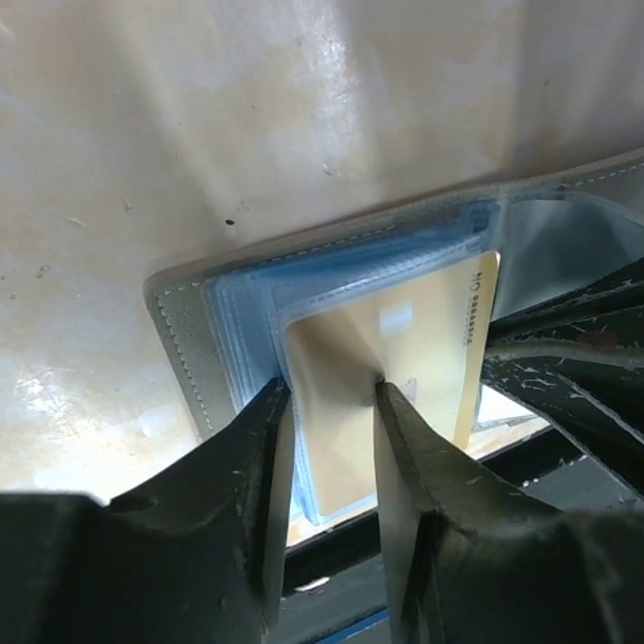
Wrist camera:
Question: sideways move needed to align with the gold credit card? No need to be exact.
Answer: Right 2 cm.

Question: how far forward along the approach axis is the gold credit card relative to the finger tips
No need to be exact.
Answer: 1 cm.

